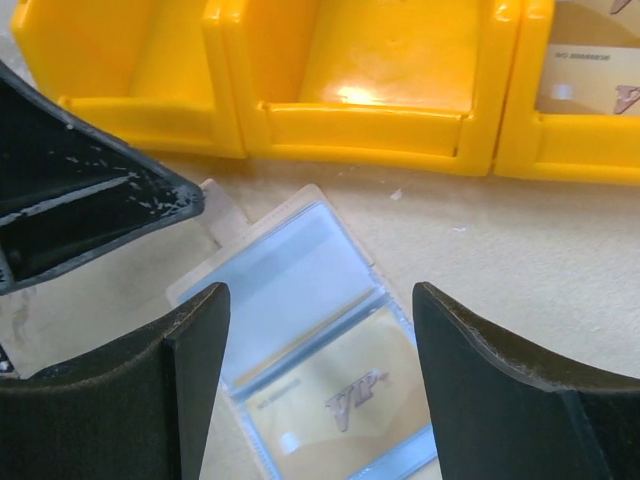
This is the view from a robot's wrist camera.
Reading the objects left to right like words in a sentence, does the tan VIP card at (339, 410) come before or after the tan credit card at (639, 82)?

Before

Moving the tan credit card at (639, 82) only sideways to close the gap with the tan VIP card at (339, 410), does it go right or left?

Left

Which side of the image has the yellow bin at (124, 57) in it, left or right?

Left

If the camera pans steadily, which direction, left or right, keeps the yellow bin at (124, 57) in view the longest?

Left

